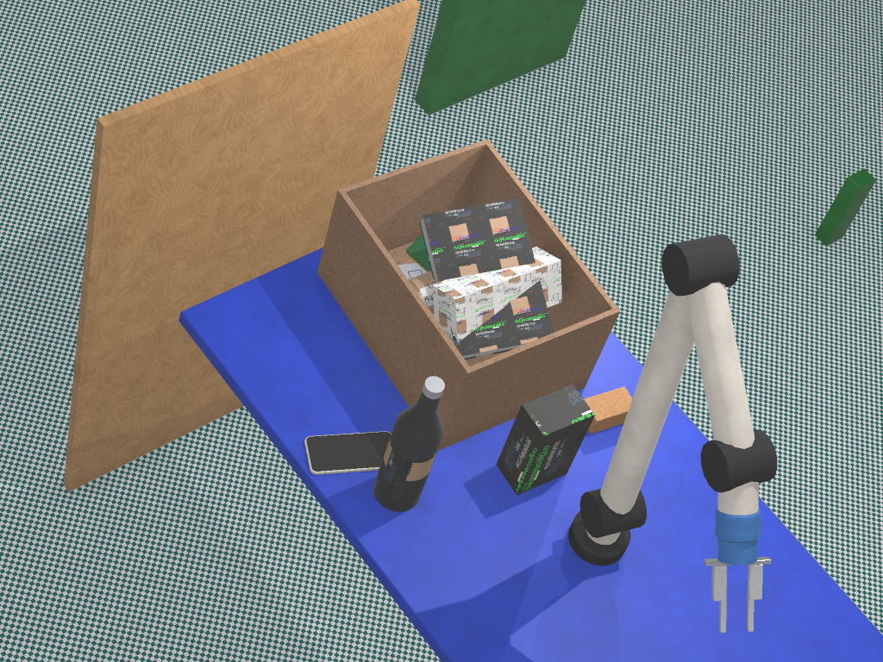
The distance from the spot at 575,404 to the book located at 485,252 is thirty centimetres.
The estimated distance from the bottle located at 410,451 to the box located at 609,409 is forty-four centimetres.
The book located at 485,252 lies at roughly three hundred seven centimetres from the camera.
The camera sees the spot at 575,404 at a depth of two hundred ninety-six centimetres.
